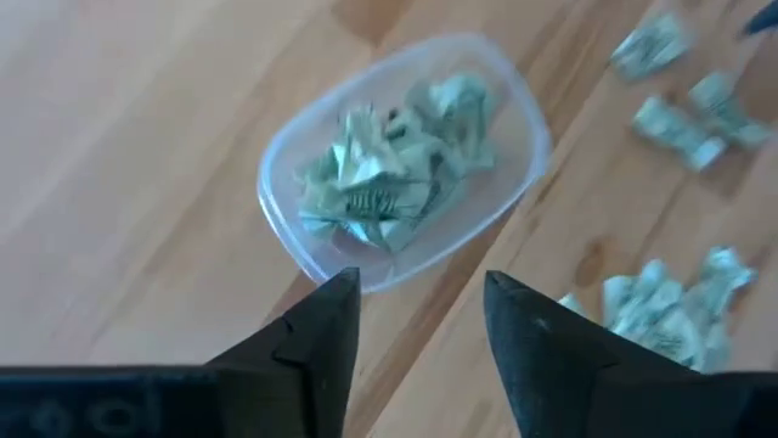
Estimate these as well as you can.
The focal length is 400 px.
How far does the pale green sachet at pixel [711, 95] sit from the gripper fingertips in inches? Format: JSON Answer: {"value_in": 12}
